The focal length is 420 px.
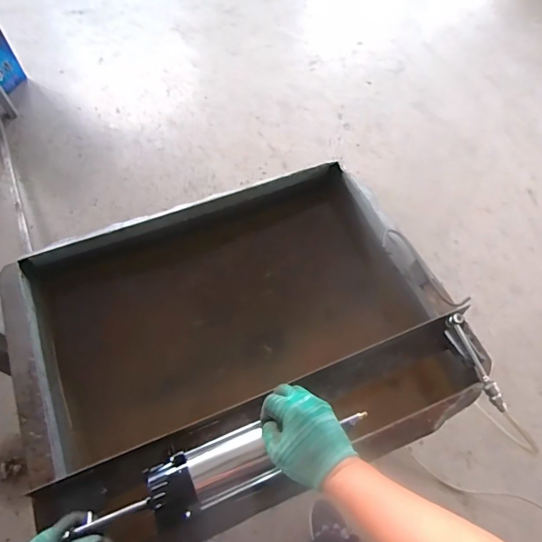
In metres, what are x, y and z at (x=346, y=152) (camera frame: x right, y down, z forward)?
(0.363, -0.570, 2.066)

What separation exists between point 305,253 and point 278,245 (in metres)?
0.067

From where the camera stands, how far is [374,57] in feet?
8.068

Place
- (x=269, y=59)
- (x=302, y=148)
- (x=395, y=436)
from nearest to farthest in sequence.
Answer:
1. (x=395, y=436)
2. (x=302, y=148)
3. (x=269, y=59)

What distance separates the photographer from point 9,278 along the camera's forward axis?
0.804 metres

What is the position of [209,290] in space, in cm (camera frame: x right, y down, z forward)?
(-14.0, 4.5, 94.9)

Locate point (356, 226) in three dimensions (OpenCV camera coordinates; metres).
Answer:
(0.207, -0.106, 1.026)

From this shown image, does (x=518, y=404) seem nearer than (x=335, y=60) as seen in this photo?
Yes

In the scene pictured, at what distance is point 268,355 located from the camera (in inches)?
36.87

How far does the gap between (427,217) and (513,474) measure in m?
1.018

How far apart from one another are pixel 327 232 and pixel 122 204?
120.5 cm

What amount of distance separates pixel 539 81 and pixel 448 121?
27.50 inches

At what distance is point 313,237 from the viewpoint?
1.033 metres

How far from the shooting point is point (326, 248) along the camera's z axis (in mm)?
1009

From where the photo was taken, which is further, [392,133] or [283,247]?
[392,133]

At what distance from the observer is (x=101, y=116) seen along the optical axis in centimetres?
223.2

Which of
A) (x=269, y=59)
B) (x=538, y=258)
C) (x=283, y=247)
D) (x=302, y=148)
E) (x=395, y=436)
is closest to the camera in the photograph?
(x=395, y=436)

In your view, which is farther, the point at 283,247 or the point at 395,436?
the point at 283,247

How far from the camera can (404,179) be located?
188.3 cm

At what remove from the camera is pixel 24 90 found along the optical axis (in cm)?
223.6

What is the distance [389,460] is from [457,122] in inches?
62.77

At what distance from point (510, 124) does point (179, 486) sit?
7.787 feet

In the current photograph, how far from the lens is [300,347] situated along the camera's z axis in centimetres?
93.8
